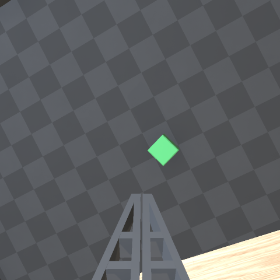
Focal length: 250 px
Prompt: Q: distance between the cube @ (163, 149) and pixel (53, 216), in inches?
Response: Just about 9.1 in.

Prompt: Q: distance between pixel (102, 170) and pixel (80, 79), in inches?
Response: Just about 6.0 in.

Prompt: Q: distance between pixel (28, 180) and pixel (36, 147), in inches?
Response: Just about 2.4 in.

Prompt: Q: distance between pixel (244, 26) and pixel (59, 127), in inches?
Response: Just about 13.0 in.

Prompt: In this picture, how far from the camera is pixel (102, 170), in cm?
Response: 42.0 cm.

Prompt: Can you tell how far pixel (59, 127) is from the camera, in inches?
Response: Somewhere near 16.8 in.

